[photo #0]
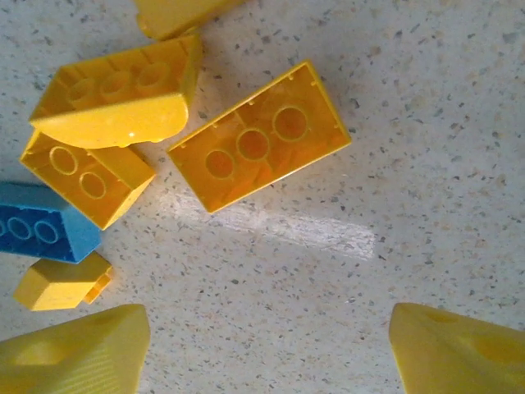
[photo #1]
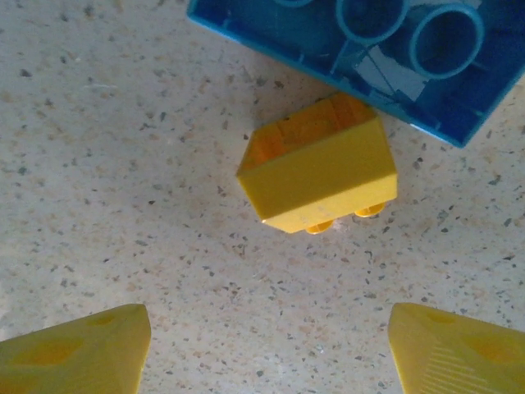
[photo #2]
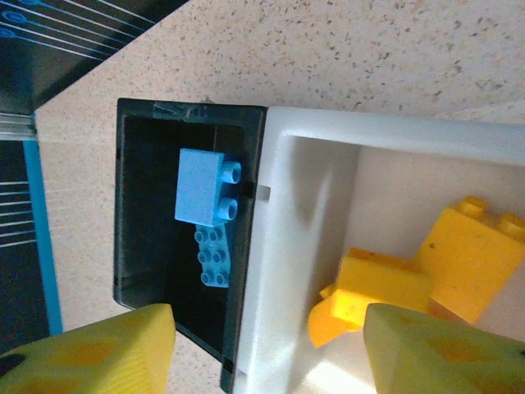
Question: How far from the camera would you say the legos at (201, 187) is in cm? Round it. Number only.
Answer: 14

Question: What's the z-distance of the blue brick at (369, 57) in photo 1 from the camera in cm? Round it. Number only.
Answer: 8

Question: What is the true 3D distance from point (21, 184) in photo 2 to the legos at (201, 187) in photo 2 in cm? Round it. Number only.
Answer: 63

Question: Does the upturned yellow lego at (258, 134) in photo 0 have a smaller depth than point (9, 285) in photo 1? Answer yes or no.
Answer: yes

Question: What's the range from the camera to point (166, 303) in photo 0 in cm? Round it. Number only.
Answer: 20

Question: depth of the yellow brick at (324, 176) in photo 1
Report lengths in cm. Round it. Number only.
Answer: 7

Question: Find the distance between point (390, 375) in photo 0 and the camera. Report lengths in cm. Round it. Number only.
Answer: 18

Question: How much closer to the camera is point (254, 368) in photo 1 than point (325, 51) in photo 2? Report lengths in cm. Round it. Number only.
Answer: 4

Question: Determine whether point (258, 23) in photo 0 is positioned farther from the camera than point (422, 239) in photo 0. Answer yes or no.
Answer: no

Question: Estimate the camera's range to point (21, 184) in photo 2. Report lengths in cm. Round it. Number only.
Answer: 59

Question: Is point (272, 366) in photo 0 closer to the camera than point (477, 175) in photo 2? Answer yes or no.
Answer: no

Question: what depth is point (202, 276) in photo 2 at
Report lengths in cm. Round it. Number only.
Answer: 25

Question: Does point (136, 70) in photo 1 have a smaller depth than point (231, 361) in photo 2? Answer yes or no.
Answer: yes

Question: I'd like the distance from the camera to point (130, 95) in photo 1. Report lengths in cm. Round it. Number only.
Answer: 9

